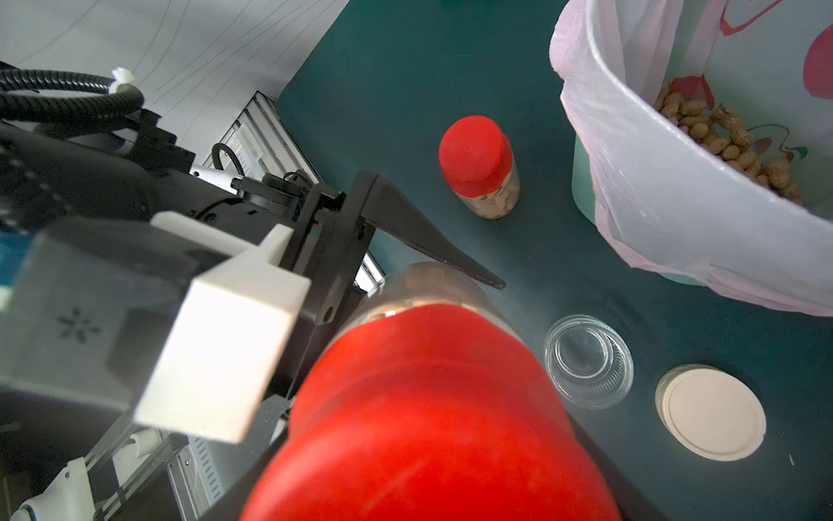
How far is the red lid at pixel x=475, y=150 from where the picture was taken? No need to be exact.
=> Approximately 28 centimetres.
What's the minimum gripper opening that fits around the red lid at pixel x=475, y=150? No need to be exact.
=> It's about 7 centimetres across.
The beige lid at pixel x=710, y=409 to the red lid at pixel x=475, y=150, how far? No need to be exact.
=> Around 33 centimetres.
